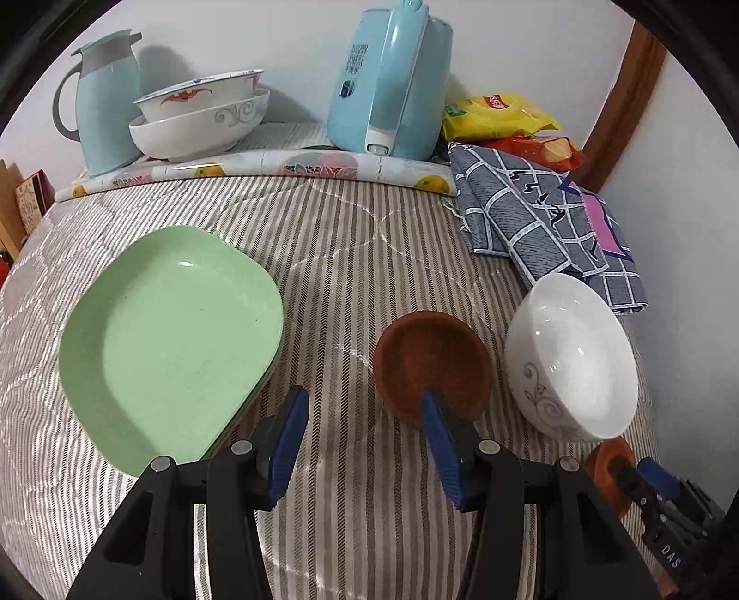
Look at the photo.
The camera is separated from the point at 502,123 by 280 millimeters.
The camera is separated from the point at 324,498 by 132 millimeters.
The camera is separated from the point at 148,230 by 210 millimeters.
